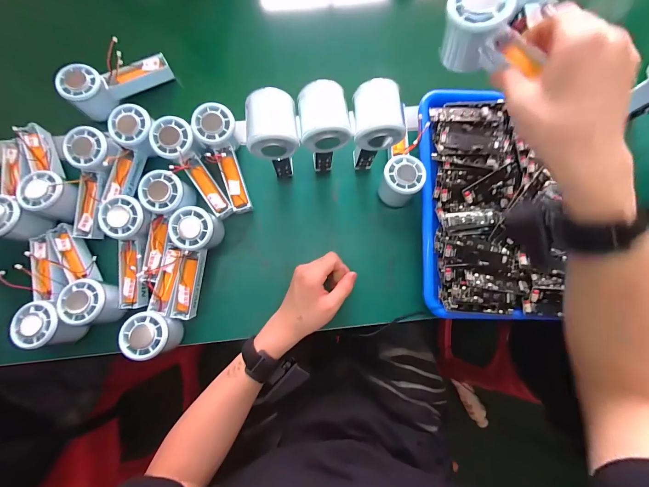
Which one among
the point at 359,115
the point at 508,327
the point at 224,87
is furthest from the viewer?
the point at 224,87

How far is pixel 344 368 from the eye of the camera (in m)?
0.486

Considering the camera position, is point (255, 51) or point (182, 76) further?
point (255, 51)

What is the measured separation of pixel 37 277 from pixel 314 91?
43.8cm

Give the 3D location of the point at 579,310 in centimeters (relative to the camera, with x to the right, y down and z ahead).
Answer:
(24.8, 6.6, 27.9)

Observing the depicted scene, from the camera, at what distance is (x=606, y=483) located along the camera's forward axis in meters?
0.211

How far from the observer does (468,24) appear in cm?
26.8

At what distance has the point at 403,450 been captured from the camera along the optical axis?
409mm

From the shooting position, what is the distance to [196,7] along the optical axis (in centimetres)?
87.6

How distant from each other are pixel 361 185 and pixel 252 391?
0.337 metres

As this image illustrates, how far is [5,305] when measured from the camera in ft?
1.432

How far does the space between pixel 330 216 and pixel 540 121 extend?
280mm

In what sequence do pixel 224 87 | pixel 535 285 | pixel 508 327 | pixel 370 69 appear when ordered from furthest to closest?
pixel 370 69 > pixel 224 87 > pixel 508 327 > pixel 535 285

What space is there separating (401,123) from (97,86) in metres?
0.438

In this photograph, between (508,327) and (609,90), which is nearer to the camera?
(609,90)

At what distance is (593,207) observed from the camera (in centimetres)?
22.8

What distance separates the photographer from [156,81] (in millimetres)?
459

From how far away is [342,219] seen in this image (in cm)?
45.4

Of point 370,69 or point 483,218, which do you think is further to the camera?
point 370,69

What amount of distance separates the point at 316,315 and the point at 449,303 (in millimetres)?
185

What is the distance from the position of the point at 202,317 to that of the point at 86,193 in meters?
0.238

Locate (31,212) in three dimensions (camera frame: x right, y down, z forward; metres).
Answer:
(-0.396, -0.041, 0.387)

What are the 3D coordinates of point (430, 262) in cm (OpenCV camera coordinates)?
(14.9, 2.6, 40.2)
